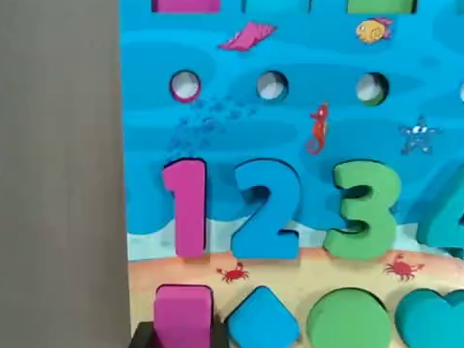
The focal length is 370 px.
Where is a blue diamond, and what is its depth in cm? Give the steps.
Location: (265, 324)
Opposite edges: (239, 347), (285, 307)
Span in the image = √((285 - 239)² + (347 - 307)²) = 61 px
True span ≈ 2.6 cm
Depth = focal length × true span / span in the image = 370 × 2.6 / 61 = 15.8 cm
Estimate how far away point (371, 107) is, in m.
0.140
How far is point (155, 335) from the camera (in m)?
0.147
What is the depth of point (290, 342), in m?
0.156
